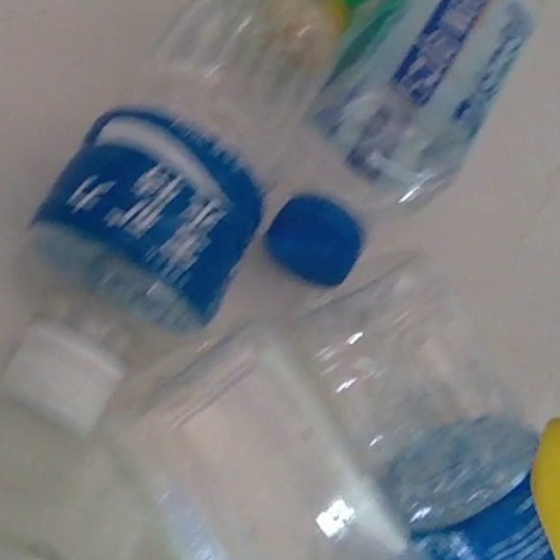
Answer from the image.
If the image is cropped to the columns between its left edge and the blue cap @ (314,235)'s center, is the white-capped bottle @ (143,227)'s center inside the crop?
yes
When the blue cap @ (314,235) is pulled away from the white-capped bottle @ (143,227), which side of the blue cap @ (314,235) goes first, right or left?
right
